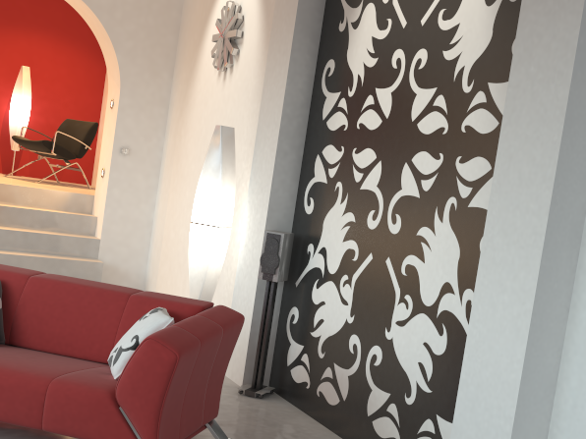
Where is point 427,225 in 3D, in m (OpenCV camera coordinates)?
(0.71, 0.03, 4.57)

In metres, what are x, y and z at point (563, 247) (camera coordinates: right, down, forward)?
(1.11, 0.12, 3.49)

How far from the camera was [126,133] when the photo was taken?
8865 mm

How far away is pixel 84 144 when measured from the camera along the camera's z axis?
34.5ft

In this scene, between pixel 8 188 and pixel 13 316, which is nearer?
pixel 13 316

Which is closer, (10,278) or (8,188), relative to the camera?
(10,278)

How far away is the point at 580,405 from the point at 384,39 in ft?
8.62

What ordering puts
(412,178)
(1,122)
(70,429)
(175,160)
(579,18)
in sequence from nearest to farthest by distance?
(579,18), (70,429), (412,178), (175,160), (1,122)

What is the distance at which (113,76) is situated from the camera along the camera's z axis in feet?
29.6

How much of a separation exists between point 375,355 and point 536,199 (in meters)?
1.70

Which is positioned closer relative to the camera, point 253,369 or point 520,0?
point 520,0

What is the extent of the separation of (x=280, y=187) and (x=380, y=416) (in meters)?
1.90

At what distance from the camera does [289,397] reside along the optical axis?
19.0ft

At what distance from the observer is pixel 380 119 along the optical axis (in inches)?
202

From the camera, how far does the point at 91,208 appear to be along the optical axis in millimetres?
9302

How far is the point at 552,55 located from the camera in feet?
11.6

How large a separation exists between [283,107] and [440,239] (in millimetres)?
1919

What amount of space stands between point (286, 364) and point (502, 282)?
254cm

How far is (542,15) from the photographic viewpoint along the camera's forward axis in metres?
3.62

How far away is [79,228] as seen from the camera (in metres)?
9.02

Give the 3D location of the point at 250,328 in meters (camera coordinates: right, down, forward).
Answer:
(-0.29, 0.75, 6.02)

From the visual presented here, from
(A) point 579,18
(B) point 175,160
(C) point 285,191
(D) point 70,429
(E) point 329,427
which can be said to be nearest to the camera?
(A) point 579,18

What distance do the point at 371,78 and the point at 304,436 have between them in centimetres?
218
